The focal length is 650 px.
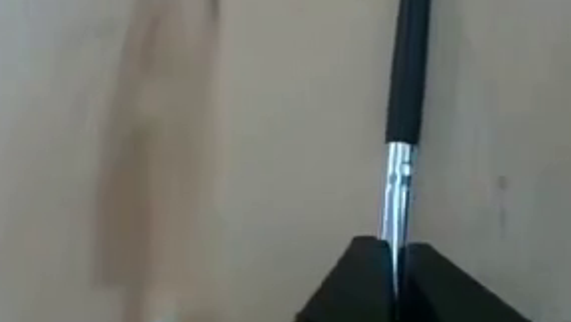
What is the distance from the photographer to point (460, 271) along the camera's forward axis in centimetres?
9.0

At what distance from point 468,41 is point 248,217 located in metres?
0.046

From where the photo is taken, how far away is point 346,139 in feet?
0.341

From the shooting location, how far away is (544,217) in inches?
3.70

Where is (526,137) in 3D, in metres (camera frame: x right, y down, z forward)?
(0.037, -0.004, 0.097)

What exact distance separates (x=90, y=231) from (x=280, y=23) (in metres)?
0.047

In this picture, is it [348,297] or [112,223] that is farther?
[112,223]

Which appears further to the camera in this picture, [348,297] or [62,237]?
[62,237]

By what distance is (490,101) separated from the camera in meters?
0.100

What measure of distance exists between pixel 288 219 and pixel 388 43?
0.109 ft

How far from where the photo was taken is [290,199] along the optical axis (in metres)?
0.104

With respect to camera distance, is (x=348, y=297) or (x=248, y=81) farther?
(x=248, y=81)

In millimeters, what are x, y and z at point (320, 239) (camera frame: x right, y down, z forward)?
(6, 12, 101)

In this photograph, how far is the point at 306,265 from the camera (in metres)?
0.101

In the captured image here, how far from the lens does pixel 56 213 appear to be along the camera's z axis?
4.46 inches

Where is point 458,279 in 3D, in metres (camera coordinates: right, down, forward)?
(0.024, 0.016, 0.087)

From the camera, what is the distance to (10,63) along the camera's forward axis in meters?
0.123

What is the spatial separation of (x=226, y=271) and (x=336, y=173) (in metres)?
0.023

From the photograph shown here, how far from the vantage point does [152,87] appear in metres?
0.114

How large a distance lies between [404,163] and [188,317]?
0.042 m

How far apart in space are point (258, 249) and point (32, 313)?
39mm
